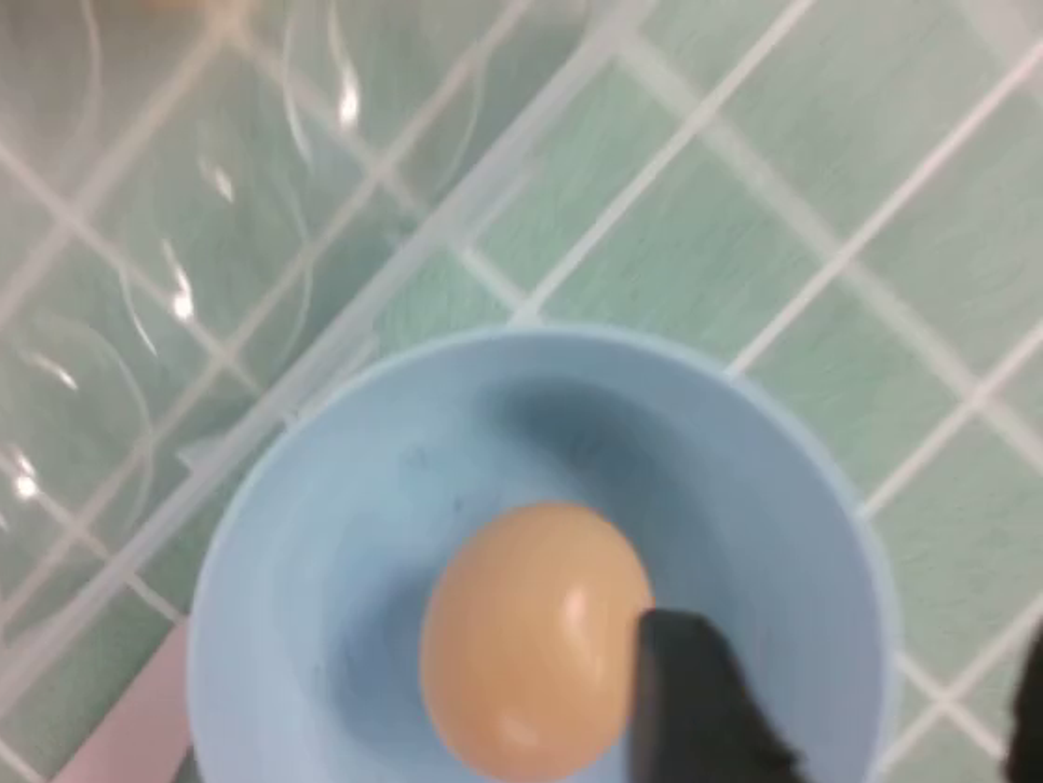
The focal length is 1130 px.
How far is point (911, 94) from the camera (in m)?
0.21
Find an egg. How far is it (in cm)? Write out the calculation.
Position in the image: (528, 651)
Edge pixels: (504, 782), (559, 504)
Apparent span = √((559 - 504)² + (782 - 504)²) = 283 px
Physical span ≈ 4.9 cm
Depth = focal length · physical span / apparent span = 1130 · 4.9 / 283 = 19.6 cm
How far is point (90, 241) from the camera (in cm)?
22.4
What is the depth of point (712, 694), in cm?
9.3
